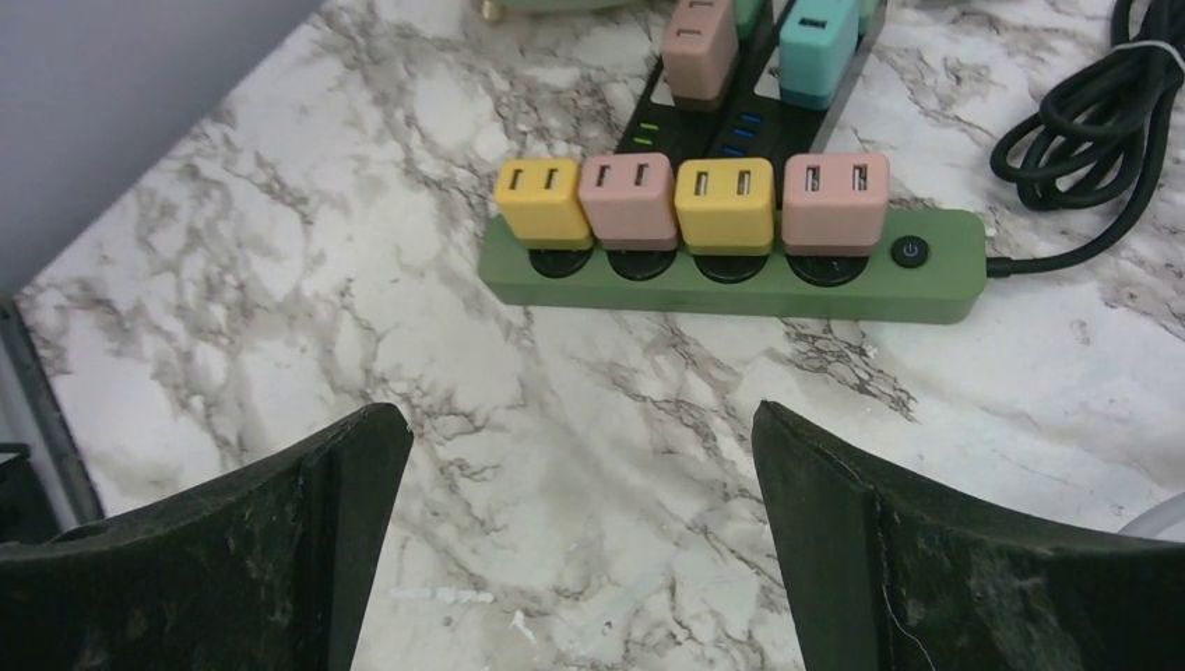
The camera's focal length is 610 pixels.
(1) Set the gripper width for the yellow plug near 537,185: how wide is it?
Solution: About 1.6 in.
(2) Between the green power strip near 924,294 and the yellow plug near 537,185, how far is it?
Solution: approx 7.2 in
